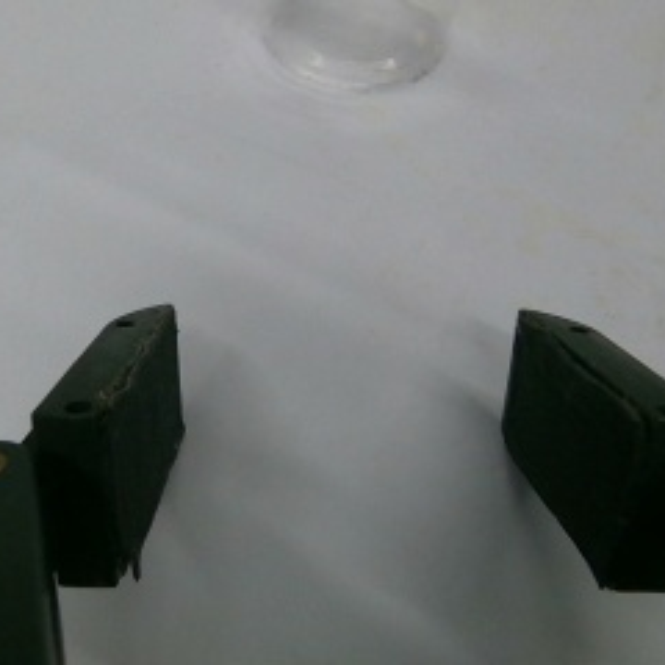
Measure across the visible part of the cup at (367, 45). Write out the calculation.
True size: about 4.8 cm
Opposite edges: (264, 45), (444, 45)
Size in pixels = 444 - 264 = 180 px
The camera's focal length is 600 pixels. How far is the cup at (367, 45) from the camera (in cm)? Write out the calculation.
Depth = focal length * true size / size in pixels = 600 * 4.8 / 180 = 16.0 cm
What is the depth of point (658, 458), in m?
0.065
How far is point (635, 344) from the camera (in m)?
0.117
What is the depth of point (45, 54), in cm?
15.7
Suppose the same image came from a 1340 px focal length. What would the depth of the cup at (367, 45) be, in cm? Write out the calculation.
Depth = focal length * true size / size in pixels = 1340 * 4.8 / 180 = 35.7 cm
